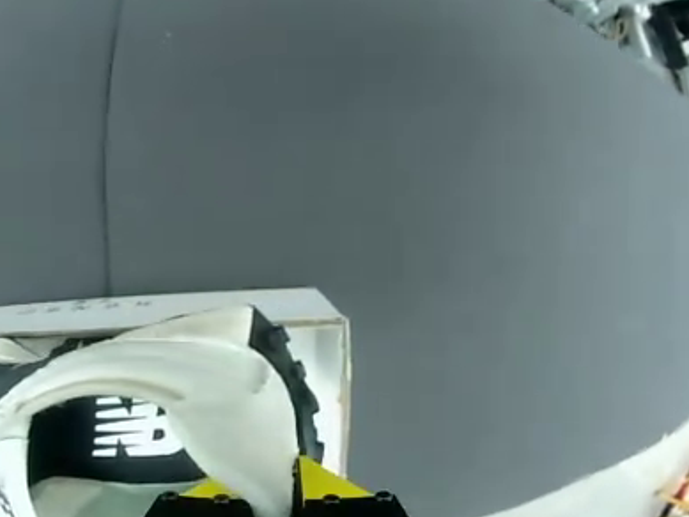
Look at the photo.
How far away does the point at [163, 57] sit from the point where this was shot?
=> Roughly 265 millimeters.
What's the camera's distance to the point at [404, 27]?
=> Around 313 millimeters.
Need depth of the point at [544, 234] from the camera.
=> Maybe 366 millimeters.
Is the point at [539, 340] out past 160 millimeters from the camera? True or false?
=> true
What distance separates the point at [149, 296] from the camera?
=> I'd estimate 270 millimeters.
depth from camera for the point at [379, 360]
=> 331 millimeters, roughly.
